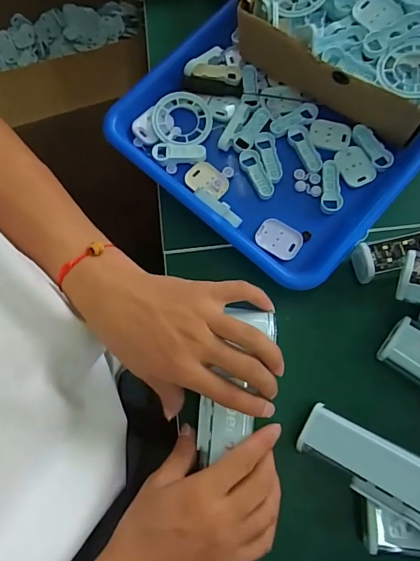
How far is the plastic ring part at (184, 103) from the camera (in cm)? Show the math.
Endpoints: (151, 118), (212, 118)
Actual size ≈ 5.9 cm
Size in the image = 212 - 151 = 61 px
Focal length ≈ 420 px
Distance = focal length · actual size / size in the image = 420 · 5.9 / 61 = 40.6 cm
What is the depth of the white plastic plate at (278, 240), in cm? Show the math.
Endpoints: (258, 227), (298, 251)
Actual size ≈ 4.2 cm
Size in the image = √((298 - 258)² + (251 - 227)²) = 47 px
Distance = focal length · actual size / size in the image = 420 · 4.2 / 47 = 37.5 cm
